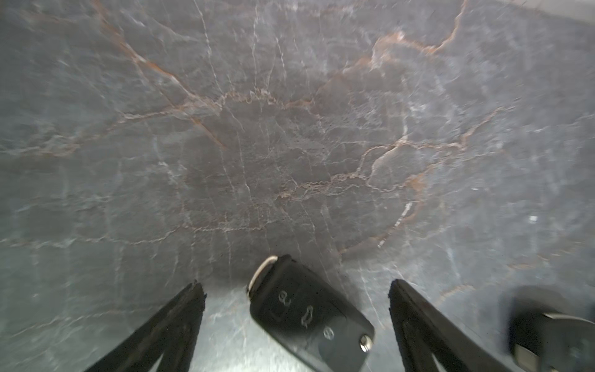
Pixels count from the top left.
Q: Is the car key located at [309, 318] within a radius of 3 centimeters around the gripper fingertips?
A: Yes.
